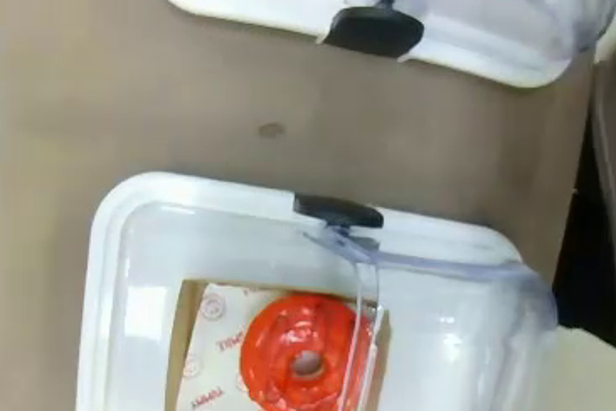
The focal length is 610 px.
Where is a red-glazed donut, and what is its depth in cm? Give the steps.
Pixel: (297, 324)
Edges: (241, 348), (347, 365)
Size in the image = sqrt((347 - 241)^2 + (365 - 348)^2) = 107 px
Physical size ≈ 7.2 cm
Depth = focal length * physical size / size in the image = 610 * 7.2 / 107 = 41.0 cm
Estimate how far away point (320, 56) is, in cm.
39.9
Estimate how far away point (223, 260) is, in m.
0.403
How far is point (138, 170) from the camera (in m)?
0.398
